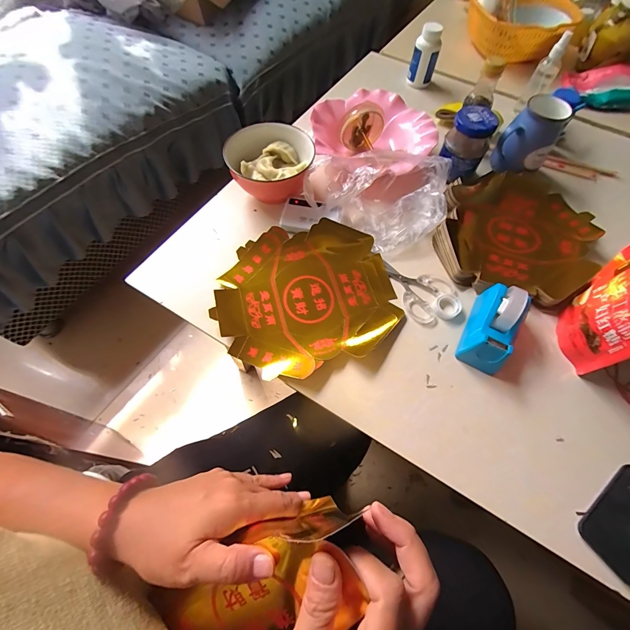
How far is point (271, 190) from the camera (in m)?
0.489
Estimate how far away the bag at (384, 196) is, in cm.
51.5
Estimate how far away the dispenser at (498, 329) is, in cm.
41.3
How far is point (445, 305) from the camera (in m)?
0.451
